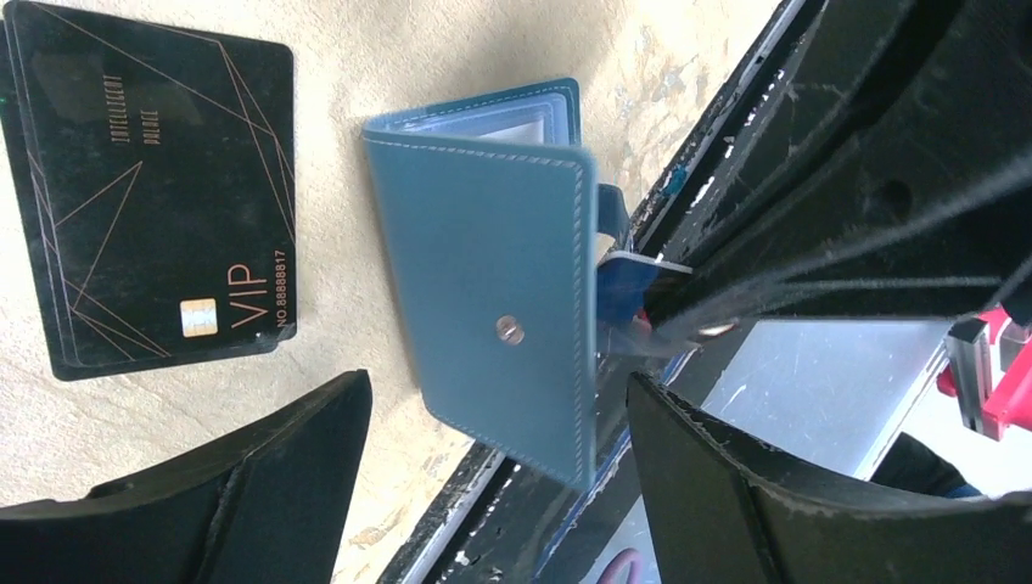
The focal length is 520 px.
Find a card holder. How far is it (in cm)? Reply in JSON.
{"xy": [492, 195], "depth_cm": 12.9}
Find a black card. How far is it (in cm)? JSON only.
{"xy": [149, 112], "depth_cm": 12.5}
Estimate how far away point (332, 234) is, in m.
0.163
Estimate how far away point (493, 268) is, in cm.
14.0
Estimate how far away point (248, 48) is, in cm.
13.1
